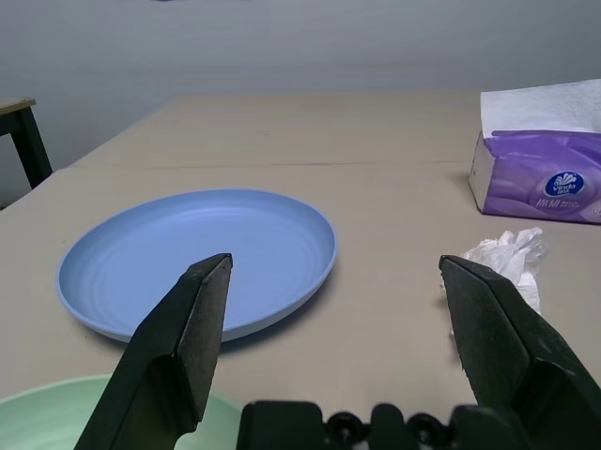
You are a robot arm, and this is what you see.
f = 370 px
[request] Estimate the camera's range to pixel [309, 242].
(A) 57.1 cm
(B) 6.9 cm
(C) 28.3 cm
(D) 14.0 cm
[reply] (C) 28.3 cm
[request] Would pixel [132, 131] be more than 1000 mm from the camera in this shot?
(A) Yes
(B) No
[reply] (B) No
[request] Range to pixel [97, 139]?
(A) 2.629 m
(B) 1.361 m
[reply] (B) 1.361 m
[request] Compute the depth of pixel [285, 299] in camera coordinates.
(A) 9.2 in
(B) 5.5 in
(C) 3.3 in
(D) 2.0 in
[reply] (A) 9.2 in
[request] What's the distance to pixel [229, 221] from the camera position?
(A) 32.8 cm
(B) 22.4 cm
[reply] (A) 32.8 cm
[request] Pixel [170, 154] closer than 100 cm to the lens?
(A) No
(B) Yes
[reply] (B) Yes
